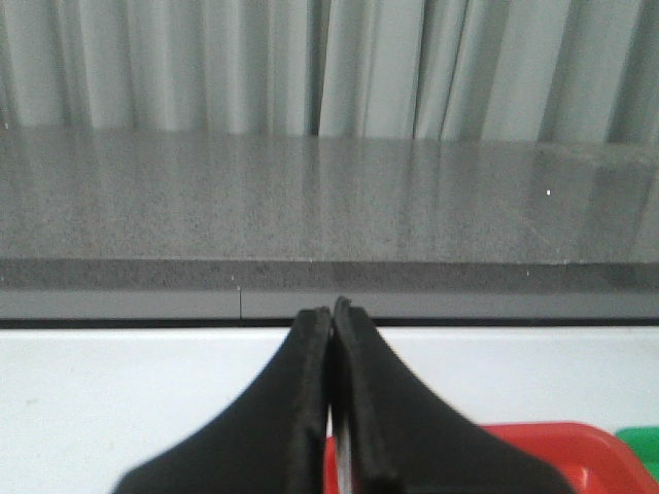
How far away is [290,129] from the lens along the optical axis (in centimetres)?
114.6

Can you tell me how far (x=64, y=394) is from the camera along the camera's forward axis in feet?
1.646

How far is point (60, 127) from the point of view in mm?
1140

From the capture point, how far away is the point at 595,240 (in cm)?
65.9

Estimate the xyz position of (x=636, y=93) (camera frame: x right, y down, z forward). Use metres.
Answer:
(0.730, -0.312, 1.213)

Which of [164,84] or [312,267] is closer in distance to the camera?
[312,267]

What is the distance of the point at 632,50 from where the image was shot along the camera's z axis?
1.161 m

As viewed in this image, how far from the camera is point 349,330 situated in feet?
0.353

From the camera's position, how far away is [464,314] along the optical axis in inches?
24.85

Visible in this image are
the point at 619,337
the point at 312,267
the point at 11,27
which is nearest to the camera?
the point at 312,267

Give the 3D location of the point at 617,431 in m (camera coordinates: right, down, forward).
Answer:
(0.256, 0.185, 0.453)

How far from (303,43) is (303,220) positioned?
1.786 ft

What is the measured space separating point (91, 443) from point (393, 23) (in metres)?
0.930

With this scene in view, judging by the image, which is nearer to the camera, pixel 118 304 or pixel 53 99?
pixel 118 304

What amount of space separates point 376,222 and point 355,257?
115mm

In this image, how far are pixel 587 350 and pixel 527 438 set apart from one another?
21.5 centimetres

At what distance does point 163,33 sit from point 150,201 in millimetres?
476

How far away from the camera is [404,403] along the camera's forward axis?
76mm

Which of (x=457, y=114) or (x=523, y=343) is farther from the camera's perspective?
(x=457, y=114)

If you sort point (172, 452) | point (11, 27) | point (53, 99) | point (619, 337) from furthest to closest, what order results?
point (53, 99), point (11, 27), point (619, 337), point (172, 452)

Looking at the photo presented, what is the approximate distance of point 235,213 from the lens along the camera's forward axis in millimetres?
698

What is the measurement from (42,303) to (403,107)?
0.815 m

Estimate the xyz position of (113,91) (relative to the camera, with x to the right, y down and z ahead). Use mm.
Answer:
(-464, -286, 1091)
